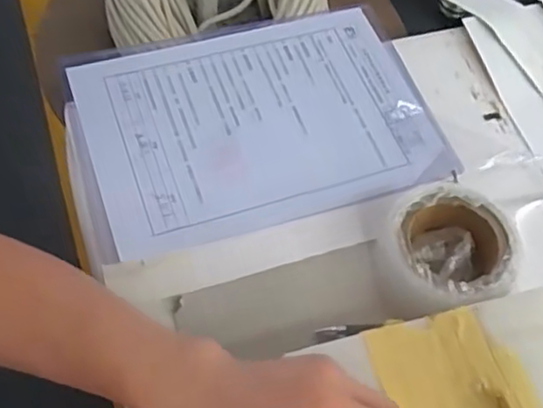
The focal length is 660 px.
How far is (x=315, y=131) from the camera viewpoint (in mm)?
584

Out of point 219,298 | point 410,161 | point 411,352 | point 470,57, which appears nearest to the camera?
point 411,352

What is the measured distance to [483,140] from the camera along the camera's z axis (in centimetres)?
58.0

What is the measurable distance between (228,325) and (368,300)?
0.349 ft

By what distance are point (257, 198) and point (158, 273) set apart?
0.101m

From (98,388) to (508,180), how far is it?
0.372m

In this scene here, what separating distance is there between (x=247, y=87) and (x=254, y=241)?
15.3 cm

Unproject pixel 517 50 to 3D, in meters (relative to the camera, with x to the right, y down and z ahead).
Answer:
(0.237, -0.148, 0.628)

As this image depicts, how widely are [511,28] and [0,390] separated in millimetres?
612

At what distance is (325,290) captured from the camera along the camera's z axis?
50.3cm

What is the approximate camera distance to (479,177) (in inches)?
22.00

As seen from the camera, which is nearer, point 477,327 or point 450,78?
point 477,327

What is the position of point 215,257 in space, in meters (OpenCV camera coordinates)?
(-0.043, 0.042, 0.509)

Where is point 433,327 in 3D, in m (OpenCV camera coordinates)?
(0.106, 0.080, 0.427)

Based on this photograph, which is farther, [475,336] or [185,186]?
[185,186]

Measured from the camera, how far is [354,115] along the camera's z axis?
0.591 m

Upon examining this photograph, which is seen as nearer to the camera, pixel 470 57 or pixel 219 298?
pixel 219 298

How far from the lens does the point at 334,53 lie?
24.55 inches

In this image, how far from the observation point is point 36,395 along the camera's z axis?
25.99 inches

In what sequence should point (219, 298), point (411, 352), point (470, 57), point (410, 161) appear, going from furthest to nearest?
point (470, 57) → point (410, 161) → point (219, 298) → point (411, 352)

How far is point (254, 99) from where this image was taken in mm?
587

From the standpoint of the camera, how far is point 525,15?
2.118 ft
